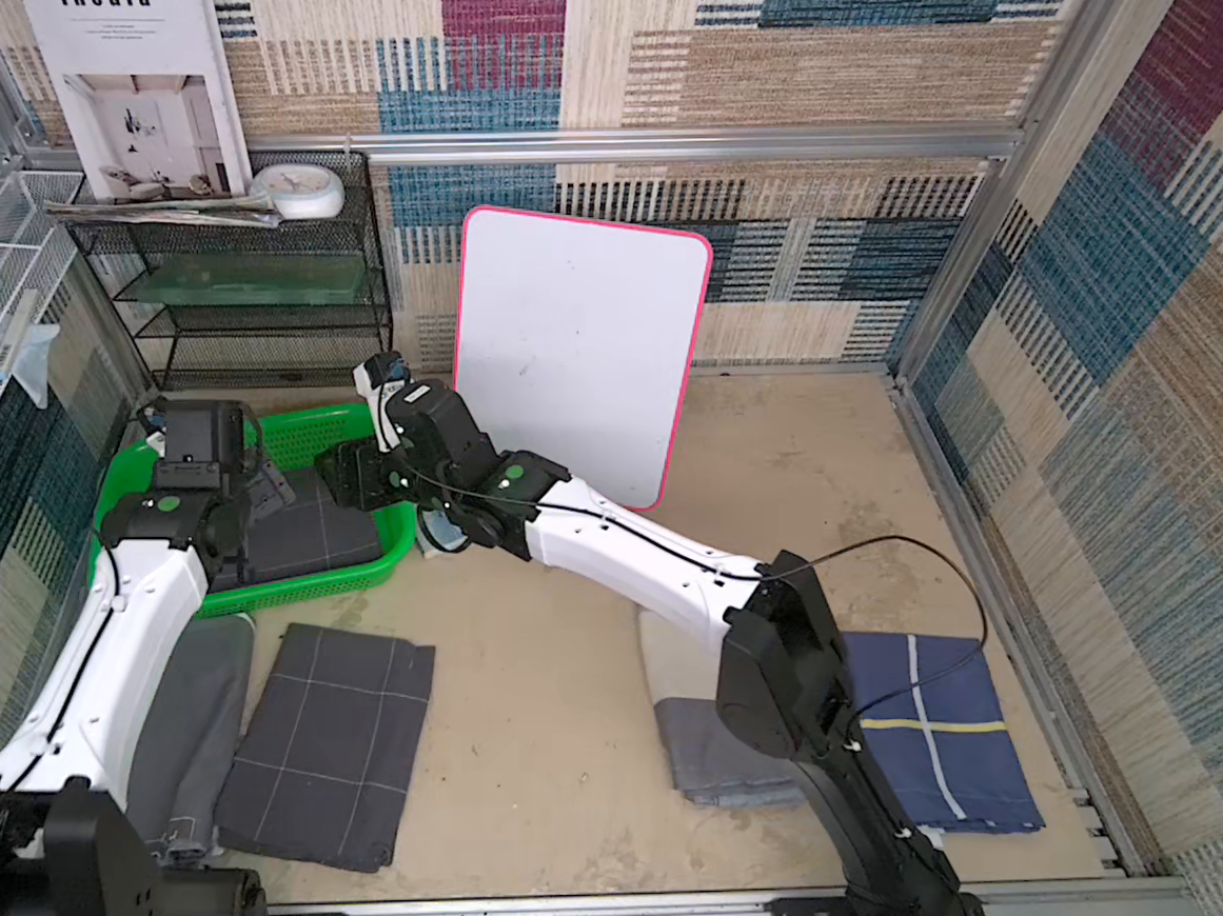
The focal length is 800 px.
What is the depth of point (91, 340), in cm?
113.7
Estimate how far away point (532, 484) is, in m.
0.666
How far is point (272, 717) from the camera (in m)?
0.888
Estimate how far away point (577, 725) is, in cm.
89.6
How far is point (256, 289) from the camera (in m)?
0.953
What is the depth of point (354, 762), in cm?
85.6
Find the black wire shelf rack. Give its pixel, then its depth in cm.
(299, 300), 95.3 cm
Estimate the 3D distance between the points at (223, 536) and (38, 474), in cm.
54.2
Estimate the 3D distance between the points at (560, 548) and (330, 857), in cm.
42.8
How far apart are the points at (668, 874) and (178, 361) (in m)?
0.900
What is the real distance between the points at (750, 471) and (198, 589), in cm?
80.5
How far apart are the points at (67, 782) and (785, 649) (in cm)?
46.1
